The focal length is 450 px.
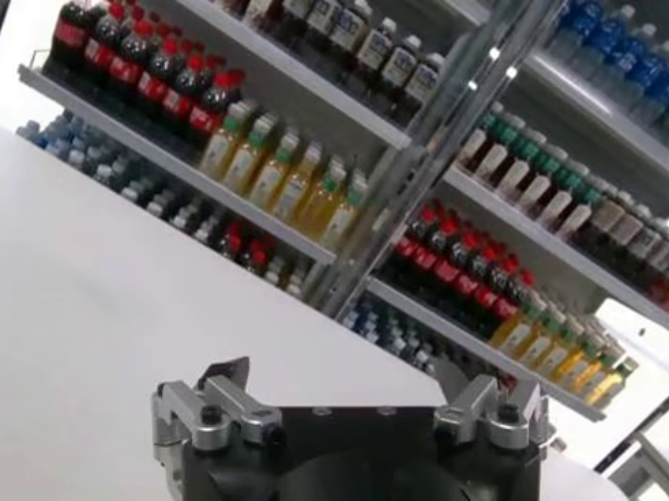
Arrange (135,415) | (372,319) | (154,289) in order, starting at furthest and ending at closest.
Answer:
(372,319)
(154,289)
(135,415)

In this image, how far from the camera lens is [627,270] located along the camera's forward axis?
1.322 meters

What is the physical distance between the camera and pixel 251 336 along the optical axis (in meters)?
0.514

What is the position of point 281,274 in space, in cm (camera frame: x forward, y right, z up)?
(132.6, -15.8, -7.1)

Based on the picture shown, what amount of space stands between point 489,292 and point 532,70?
59.3 cm

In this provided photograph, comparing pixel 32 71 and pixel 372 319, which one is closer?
pixel 32 71

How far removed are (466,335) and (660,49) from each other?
889 mm

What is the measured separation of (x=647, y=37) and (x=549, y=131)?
355 millimetres

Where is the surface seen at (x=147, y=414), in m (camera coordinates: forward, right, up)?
(0.343, -0.146, -0.128)

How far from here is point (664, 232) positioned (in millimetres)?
1286

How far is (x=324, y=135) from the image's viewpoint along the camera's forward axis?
146.0 cm

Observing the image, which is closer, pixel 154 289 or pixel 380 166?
pixel 154 289

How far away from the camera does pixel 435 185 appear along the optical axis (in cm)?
106.9

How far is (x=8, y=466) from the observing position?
25.3 centimetres

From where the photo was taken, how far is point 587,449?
211.4 centimetres

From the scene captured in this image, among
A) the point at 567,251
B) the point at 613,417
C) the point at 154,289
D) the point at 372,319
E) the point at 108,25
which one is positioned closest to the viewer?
the point at 154,289

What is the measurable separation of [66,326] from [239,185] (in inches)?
32.44

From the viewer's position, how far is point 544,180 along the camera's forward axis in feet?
4.009

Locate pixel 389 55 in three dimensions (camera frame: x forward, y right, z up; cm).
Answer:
(113.3, 13.5, 48.7)

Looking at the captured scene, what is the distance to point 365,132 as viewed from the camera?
4.827 ft

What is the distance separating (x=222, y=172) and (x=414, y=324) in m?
0.786

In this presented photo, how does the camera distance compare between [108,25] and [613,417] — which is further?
[613,417]

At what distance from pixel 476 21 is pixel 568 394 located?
1.083m
